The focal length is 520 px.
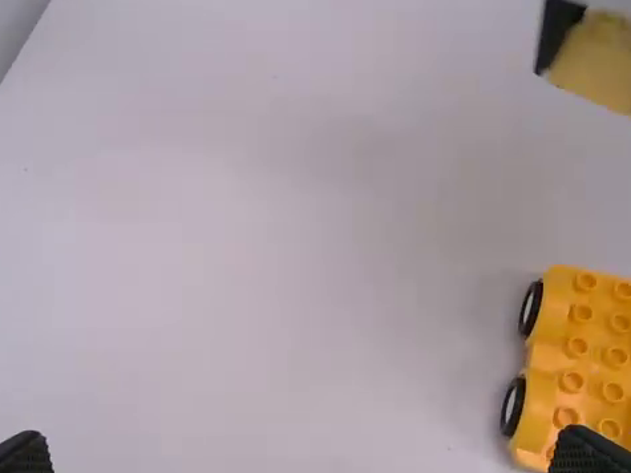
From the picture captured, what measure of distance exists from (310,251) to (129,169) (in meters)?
0.134

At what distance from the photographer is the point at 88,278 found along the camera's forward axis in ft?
0.978

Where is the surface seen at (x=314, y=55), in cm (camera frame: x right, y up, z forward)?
(-0.1, 12.3, 36.2)

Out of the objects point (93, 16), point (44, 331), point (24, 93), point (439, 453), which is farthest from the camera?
point (93, 16)

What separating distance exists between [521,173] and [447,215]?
0.166 feet

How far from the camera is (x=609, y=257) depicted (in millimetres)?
271

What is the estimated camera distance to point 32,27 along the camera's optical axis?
0.436 m

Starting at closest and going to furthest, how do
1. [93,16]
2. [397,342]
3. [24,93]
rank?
[397,342]
[24,93]
[93,16]

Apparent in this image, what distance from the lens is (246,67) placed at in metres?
0.364

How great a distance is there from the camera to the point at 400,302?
27.2cm

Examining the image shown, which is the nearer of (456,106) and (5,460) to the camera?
(5,460)

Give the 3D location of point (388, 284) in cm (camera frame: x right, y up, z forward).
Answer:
(3.9, -2.6, 27.7)

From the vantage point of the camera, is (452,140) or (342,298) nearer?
(342,298)

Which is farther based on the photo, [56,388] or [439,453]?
[56,388]

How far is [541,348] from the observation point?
0.233 m

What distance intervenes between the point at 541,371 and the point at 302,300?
0.121m

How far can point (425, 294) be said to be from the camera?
0.272 metres

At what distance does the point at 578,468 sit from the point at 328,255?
8.22 inches

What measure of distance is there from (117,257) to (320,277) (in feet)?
0.400

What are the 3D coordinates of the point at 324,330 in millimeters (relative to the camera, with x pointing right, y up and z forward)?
(5, -49, 268)

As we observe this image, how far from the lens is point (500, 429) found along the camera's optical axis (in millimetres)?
234

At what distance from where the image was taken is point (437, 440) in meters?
0.237

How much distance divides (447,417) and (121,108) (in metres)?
0.287
